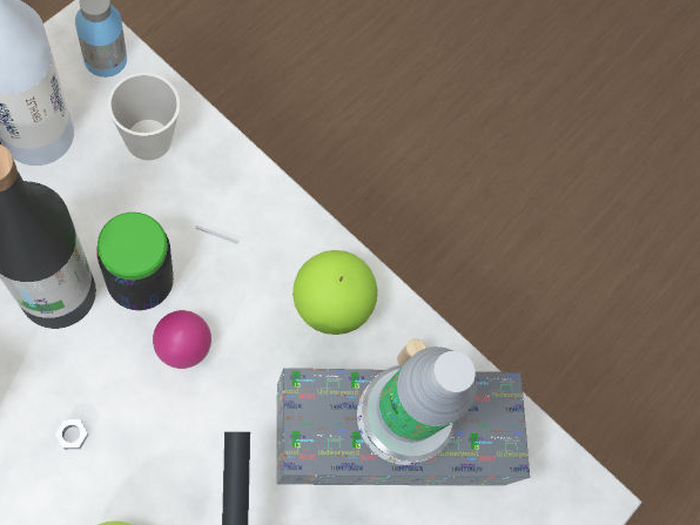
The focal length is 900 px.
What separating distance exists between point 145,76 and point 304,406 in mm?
370

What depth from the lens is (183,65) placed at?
169.2cm

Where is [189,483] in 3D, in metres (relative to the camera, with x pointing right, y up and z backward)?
(-0.153, -0.210, -0.849)

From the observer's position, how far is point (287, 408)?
31.78 inches

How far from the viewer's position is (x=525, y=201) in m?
1.704

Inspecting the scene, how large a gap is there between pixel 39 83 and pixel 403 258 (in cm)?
92.3

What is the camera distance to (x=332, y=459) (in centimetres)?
79.8

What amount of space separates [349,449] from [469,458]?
0.109m

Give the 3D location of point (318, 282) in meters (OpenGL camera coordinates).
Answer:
(-0.030, -0.019, -0.857)

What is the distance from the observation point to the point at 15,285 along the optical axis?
0.752 metres

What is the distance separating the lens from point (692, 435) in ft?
5.253

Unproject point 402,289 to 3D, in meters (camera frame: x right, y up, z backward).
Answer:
(0.055, -0.028, -0.946)

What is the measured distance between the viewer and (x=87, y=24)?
0.897 m

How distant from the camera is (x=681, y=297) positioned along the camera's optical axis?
168.6 cm

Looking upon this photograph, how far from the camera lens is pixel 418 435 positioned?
2.423 ft
